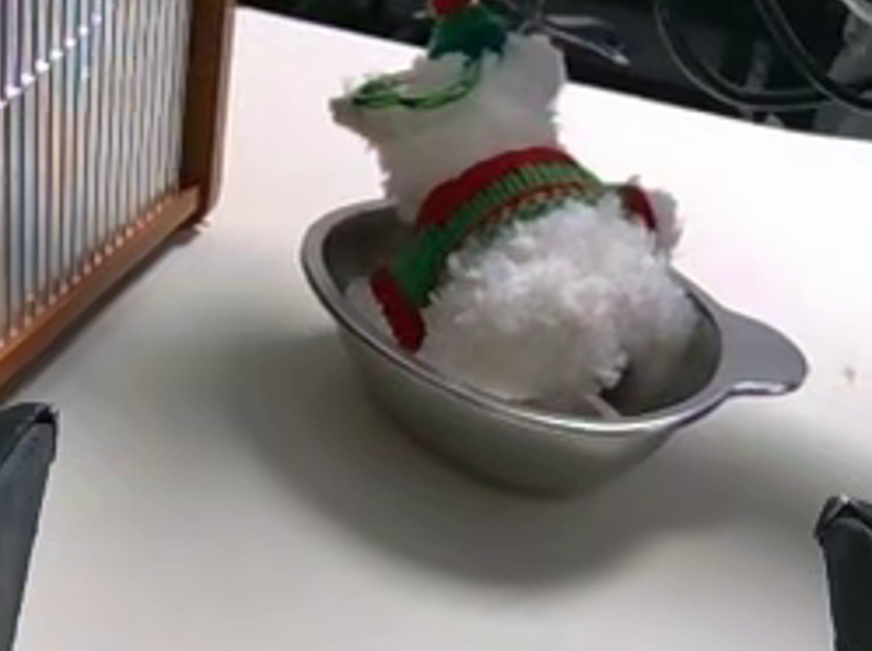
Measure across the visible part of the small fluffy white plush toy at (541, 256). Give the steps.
Physical size ≈ 12.9 cm
Opposite edges: (359, 86), (666, 373)
Apparent size = √((666 − 359)² + (373 − 86)²) = 420 px
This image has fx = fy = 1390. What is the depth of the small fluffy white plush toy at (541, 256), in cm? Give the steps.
Distance = focal length × physical size ÷ apparent size = 1390 × 12.9 ÷ 420 = 42.7 cm
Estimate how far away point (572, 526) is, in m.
0.389
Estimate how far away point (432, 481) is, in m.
0.398
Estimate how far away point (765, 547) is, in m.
0.388
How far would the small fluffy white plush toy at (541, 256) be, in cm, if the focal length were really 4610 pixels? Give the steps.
Distance = focal length × physical size ÷ apparent size = 4610 × 12.9 ÷ 420 = 141.6 cm
